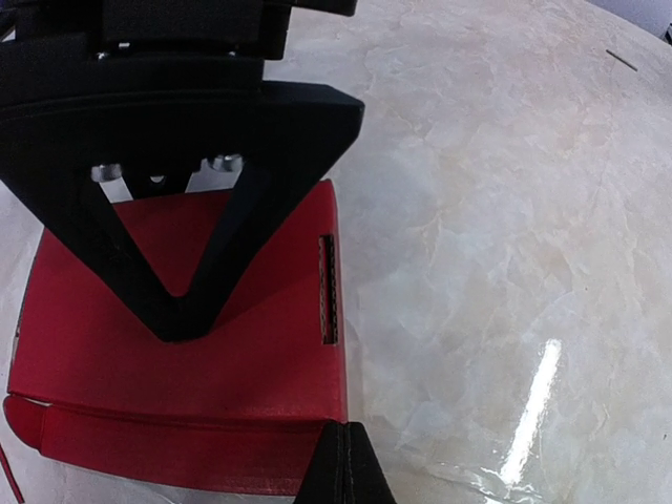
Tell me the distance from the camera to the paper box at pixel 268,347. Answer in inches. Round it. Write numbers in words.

Four inches

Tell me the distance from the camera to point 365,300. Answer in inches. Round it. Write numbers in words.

Five inches

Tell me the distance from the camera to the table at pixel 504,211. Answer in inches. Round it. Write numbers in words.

Six inches

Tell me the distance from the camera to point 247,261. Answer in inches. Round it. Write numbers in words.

Three inches

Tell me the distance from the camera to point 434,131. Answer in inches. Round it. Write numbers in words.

Seven inches

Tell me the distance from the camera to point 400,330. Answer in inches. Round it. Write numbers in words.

Five inches

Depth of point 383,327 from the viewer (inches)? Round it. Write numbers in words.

Five inches

